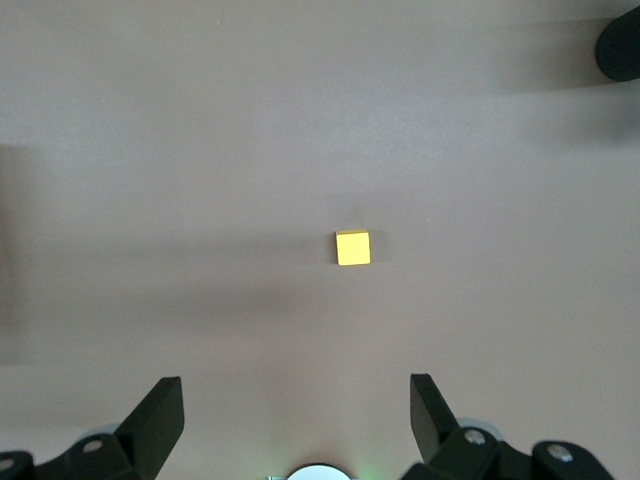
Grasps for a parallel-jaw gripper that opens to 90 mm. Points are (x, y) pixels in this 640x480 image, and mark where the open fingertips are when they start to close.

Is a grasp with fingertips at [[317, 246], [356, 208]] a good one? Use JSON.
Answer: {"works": false, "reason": "slips"}

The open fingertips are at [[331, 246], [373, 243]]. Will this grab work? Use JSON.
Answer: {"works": true}

